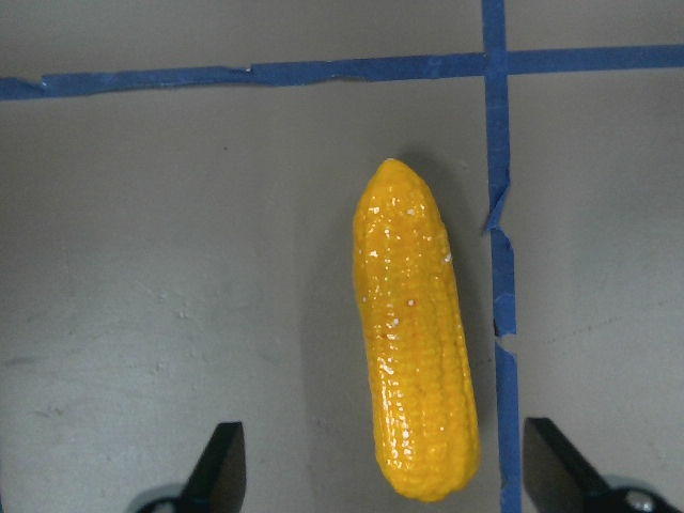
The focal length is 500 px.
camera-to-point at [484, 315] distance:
22 centimetres
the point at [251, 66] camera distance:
21 centimetres
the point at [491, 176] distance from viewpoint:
21 centimetres
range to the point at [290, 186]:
21 centimetres
